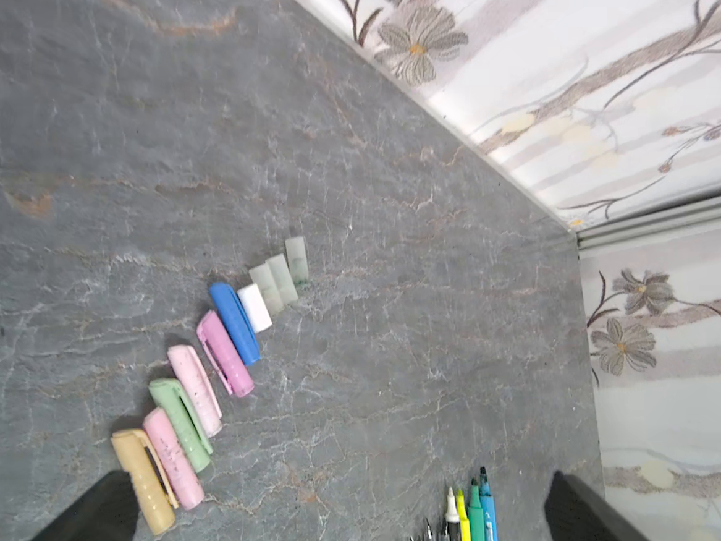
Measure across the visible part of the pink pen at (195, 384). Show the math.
Actual size ≈ 5.8 cm
Endpoints: (176, 345), (218, 432)
Apparent size = √((218 - 176)² + (432 - 345)²) = 97 px
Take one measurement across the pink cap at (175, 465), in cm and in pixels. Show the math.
Actual size ≈ 5.9 cm
Endpoints: (150, 412), (195, 505)
Apparent size = √((195 - 150)² + (505 - 412)²) = 103 px
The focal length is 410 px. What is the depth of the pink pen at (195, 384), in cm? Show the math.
Distance = focal length · actual size / apparent size = 410 · 5.8 / 97 = 24.5 cm
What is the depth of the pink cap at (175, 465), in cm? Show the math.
Distance = focal length · actual size / apparent size = 410 · 5.9 / 103 = 23.5 cm
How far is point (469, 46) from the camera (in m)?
0.501
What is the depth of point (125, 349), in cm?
24.9
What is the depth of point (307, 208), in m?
0.365
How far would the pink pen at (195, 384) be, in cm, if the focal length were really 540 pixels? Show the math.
Distance = focal length · actual size / apparent size = 540 · 5.8 / 97 = 32.3 cm
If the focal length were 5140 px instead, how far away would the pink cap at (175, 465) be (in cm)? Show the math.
Distance = focal length · actual size / apparent size = 5140 · 5.9 / 103 = 294.4 cm
